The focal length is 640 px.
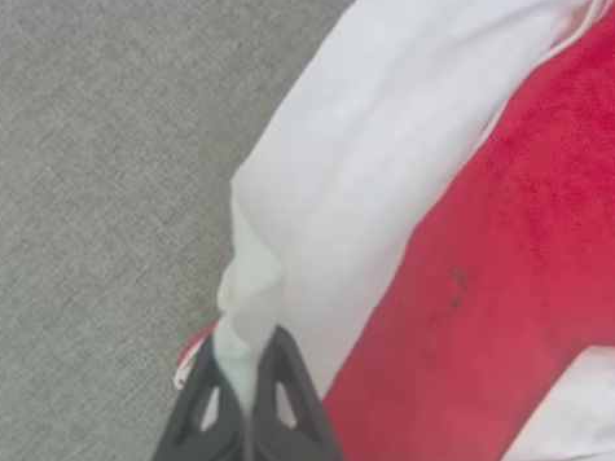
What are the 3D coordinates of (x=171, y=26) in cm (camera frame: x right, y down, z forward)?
(-5.2, -7.8, 25.0)

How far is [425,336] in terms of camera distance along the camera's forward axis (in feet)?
0.71

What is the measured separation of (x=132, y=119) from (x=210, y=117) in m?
0.03

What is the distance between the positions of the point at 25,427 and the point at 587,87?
0.774 feet

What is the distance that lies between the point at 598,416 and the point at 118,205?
0.594 ft

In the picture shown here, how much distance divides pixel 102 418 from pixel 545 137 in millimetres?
186

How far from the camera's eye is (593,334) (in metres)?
0.21

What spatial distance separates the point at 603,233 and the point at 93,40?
0.20 metres

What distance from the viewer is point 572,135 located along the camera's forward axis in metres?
0.23

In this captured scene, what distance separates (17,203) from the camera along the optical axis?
24.0cm

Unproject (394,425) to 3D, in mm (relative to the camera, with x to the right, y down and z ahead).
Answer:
(30, 67, 212)

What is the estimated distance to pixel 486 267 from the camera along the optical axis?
0.22 m

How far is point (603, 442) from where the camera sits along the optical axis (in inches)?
7.75

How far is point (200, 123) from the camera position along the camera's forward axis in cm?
24.0

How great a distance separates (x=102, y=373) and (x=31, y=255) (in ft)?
0.17

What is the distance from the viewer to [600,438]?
197mm

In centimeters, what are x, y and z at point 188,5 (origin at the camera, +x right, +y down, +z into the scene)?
(-4.6, -8.6, 25.1)

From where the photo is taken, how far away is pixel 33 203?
0.24m
